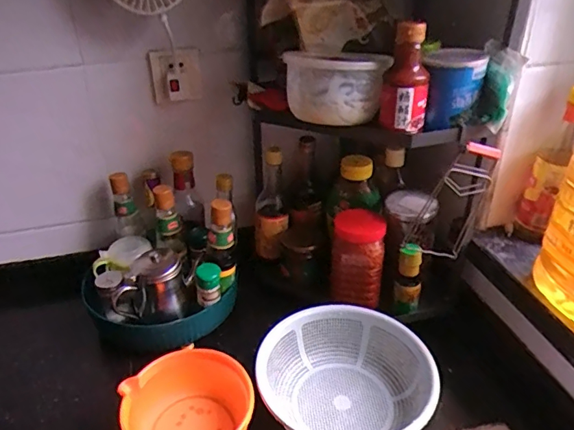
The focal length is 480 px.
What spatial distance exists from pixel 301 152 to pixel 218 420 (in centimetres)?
46.4

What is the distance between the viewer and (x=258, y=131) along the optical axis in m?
0.867

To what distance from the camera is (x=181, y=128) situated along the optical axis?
108.5 cm

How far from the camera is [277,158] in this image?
0.863 m

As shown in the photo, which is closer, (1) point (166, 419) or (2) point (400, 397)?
(1) point (166, 419)

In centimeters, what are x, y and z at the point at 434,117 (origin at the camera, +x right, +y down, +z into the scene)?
(20.0, -13.3, 66.5)

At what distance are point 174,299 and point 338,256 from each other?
11.17 inches

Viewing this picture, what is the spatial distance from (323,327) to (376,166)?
307 millimetres

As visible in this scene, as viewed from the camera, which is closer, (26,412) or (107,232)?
(26,412)

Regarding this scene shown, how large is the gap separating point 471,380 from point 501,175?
1.067 feet

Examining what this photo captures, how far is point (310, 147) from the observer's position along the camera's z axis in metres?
0.856

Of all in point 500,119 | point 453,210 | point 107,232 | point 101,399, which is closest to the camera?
point 500,119

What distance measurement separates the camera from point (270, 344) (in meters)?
0.728

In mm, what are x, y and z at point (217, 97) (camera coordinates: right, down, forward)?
(-150, -255, 1029)

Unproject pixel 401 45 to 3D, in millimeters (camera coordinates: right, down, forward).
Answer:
(144, -214, 613)

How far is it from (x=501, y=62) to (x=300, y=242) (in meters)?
0.450

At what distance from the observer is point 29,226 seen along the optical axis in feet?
3.036

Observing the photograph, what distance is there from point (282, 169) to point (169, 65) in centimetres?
26.5

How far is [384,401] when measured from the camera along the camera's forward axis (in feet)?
2.375

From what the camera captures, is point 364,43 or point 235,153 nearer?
point 364,43

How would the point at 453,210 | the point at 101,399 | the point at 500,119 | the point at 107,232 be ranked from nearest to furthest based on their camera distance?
the point at 500,119 → the point at 101,399 → the point at 453,210 → the point at 107,232

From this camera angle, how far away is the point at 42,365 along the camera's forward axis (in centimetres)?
82.0

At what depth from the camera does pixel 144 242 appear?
865 mm
